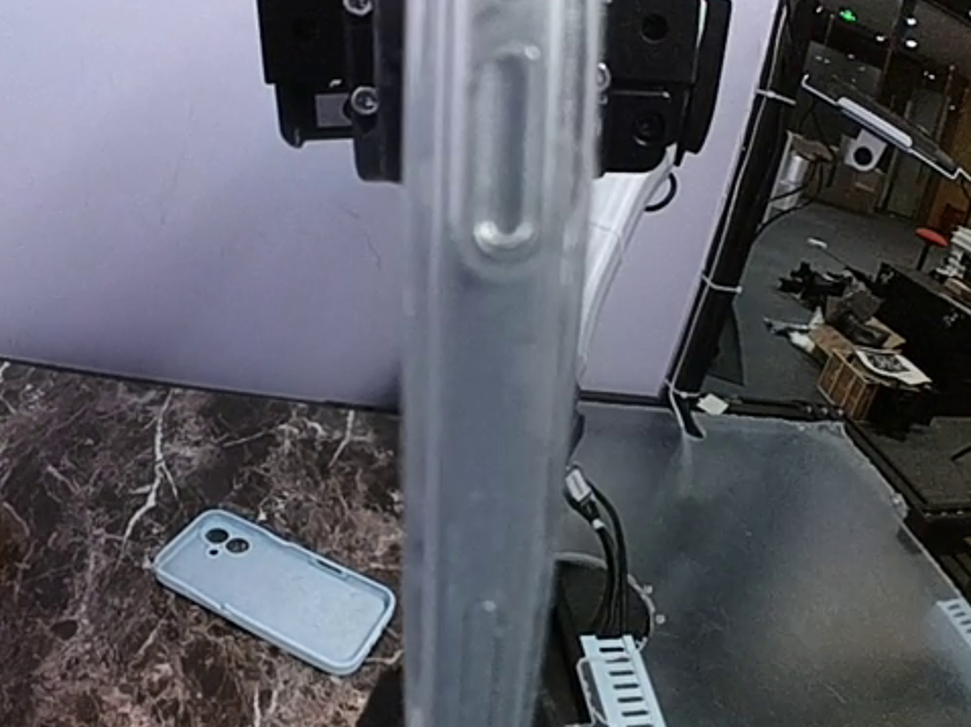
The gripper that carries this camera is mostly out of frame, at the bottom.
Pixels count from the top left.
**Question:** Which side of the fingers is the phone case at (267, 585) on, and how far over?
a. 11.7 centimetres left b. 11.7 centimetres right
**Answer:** a

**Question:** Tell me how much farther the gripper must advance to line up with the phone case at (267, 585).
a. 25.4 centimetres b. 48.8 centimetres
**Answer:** a

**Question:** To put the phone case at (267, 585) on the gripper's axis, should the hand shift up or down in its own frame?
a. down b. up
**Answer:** a

